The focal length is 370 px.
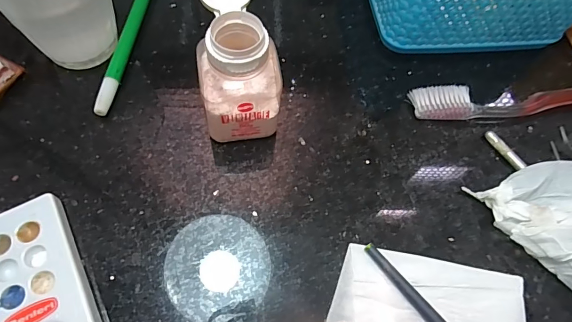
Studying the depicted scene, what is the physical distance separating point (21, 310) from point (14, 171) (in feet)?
0.259

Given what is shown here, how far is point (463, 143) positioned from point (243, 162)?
13.4 centimetres

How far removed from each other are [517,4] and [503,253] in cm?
14.5

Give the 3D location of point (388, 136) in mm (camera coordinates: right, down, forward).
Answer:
(62, -15, 231)

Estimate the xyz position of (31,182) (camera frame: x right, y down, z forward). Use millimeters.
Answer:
(-140, 12, 199)

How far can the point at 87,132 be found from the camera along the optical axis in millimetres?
214

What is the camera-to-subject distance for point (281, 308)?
0.184m

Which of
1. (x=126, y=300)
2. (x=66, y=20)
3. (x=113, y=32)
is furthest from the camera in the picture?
(x=113, y=32)

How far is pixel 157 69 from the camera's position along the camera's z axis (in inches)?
9.40

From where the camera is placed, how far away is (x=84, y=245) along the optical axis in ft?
0.613

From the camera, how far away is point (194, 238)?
19.4 cm

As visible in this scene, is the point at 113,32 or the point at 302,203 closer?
the point at 302,203

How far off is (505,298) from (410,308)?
4.6 centimetres

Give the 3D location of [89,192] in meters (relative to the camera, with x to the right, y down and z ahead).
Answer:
(-0.108, 0.017, 0.199)

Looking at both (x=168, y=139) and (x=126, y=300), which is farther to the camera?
(x=168, y=139)

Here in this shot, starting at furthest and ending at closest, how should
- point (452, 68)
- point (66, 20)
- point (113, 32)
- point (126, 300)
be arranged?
point (452, 68) > point (113, 32) > point (66, 20) > point (126, 300)

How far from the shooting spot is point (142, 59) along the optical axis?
0.789 feet

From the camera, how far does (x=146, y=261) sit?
0.187 meters

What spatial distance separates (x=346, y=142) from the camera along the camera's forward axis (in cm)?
22.7

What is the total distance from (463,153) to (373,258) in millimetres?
90

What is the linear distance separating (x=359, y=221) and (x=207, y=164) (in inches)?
3.59

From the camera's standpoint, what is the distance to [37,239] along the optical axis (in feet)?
0.578

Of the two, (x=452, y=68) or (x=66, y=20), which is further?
(x=452, y=68)
